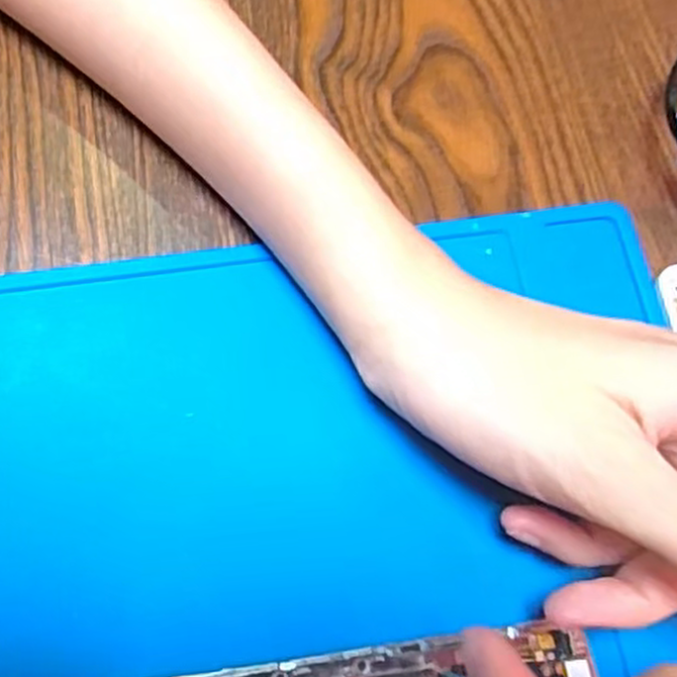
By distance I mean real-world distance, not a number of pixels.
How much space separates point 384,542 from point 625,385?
85 millimetres

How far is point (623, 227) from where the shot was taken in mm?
275

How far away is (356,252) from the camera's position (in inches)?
8.03

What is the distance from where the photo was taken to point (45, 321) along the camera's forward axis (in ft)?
0.753

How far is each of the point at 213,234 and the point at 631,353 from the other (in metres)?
0.130

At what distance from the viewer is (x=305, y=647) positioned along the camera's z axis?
21.5cm

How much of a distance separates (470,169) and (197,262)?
10.2cm

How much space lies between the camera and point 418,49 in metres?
0.284

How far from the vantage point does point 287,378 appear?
241 millimetres

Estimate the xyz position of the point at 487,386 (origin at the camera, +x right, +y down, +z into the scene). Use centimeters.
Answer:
(3.4, 1.2, 19.2)

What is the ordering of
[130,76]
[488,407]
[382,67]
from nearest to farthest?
[488,407] < [130,76] < [382,67]

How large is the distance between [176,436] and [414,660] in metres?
0.094

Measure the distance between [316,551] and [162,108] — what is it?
0.475 ft

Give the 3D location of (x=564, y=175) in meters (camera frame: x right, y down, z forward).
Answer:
(0.075, -0.057, 0.278)

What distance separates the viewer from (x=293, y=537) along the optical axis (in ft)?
0.754

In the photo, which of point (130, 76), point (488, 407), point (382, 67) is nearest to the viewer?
point (488, 407)

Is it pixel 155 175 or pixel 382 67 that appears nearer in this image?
pixel 155 175

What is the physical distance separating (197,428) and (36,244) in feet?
0.275

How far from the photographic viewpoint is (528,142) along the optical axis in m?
0.279

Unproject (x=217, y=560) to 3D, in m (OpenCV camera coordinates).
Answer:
(-0.038, 0.068, 0.223)

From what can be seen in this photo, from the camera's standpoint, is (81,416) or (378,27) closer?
(81,416)

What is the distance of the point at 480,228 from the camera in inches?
10.39

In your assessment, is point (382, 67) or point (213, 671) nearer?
point (213, 671)
